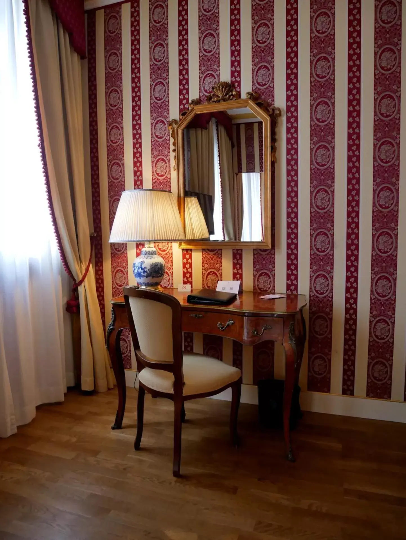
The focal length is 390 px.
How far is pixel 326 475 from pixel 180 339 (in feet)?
3.18

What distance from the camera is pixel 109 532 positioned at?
1559 mm

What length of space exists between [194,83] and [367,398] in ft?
7.72

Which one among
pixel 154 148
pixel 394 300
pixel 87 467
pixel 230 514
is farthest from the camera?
pixel 154 148

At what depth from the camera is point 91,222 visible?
9.95 feet

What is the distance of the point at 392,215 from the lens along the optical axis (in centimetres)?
235

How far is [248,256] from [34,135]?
1.62 m

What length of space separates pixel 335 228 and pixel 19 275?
1978 millimetres

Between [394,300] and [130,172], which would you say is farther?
[130,172]

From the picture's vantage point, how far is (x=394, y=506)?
1677mm

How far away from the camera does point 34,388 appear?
2490 millimetres

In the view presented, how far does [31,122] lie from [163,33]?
1.09 meters

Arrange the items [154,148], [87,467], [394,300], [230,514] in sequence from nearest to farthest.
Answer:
[230,514] → [87,467] → [394,300] → [154,148]

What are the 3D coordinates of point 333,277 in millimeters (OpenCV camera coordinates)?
(820, 44, 2486)

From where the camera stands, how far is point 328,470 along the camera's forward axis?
1950 mm

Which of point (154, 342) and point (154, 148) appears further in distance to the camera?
point (154, 148)

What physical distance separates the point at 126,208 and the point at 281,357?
1418 millimetres

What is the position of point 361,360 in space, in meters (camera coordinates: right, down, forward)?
(1.00, 0.57, 2.48)

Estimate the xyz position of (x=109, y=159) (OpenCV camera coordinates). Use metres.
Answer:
(-0.70, -0.82, 2.95)

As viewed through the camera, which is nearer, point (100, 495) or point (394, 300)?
point (100, 495)

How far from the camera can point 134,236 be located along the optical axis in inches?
94.3

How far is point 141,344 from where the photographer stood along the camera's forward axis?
2006 millimetres

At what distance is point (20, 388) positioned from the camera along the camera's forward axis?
7.91 ft
